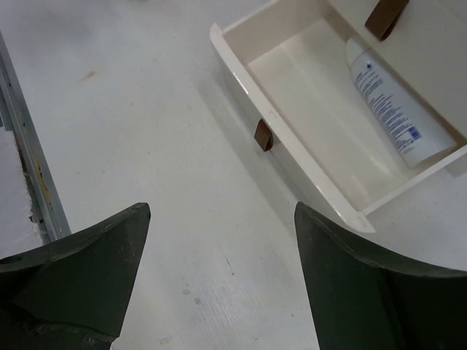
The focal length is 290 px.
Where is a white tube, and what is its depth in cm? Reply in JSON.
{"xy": [412, 129], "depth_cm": 27.8}
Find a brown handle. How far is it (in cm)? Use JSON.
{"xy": [263, 134], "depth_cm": 29.2}
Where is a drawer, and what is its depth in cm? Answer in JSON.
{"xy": [282, 61], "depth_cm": 37.2}
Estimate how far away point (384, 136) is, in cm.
32.1
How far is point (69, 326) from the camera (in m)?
0.079
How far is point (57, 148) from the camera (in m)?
0.397
